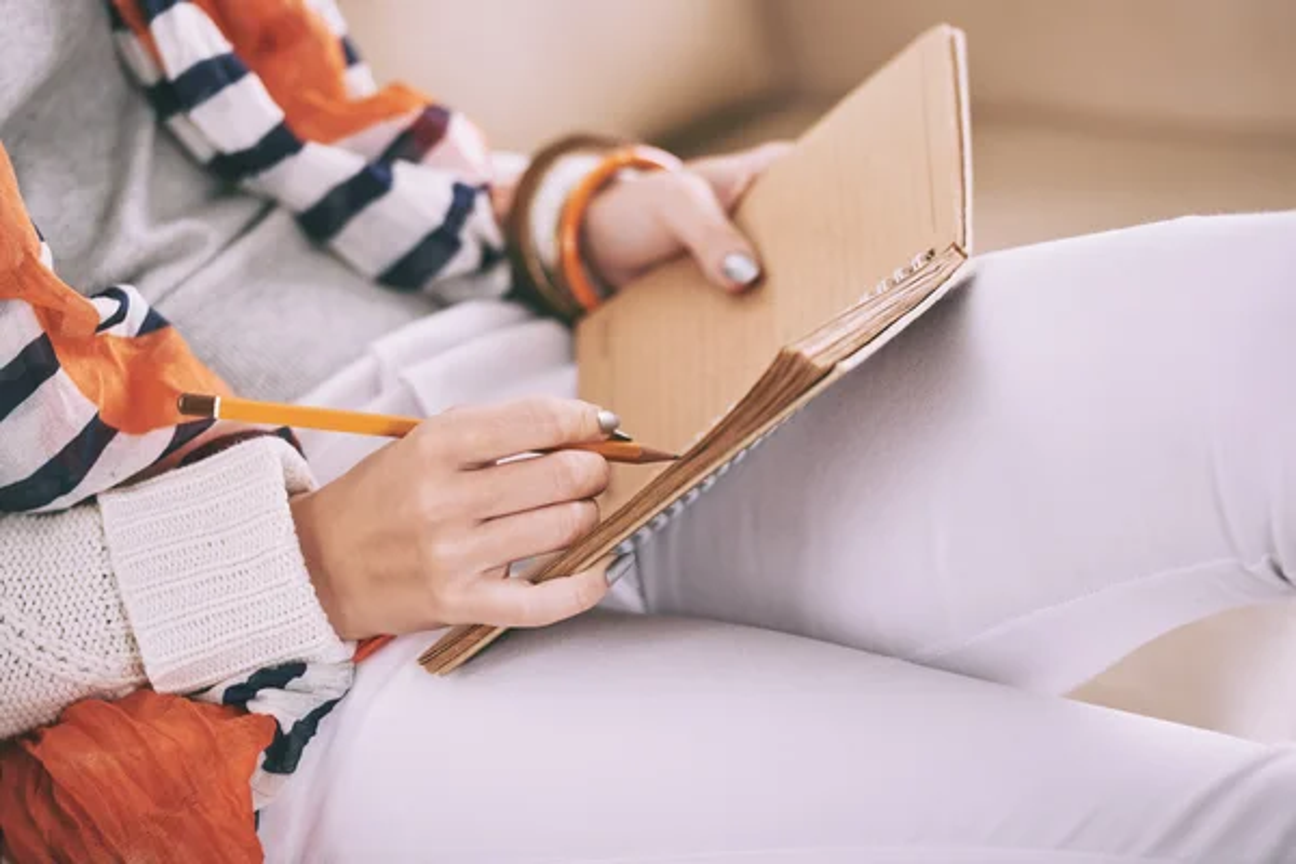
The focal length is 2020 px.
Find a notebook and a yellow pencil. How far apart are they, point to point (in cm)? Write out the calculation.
Notebook: pixel (802, 312), depth ≈ 73.9 cm
Yellow pencil: pixel (376, 424), depth ≈ 68.1 cm
Gap in the image plane ≈ 15.4 cm
Depth gap = 73.9 − 68.1 = 5.8 cm
Distance = √(gap in the image plane² + depth gap²) = √(15.4² + 5.8²) = 16.5 cm
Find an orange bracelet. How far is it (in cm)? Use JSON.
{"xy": [582, 206], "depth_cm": 84.7}
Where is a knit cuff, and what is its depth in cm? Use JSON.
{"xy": [217, 569], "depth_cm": 68.9}
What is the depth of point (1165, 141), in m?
1.131
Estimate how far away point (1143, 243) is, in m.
0.692
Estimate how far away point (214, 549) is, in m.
0.690
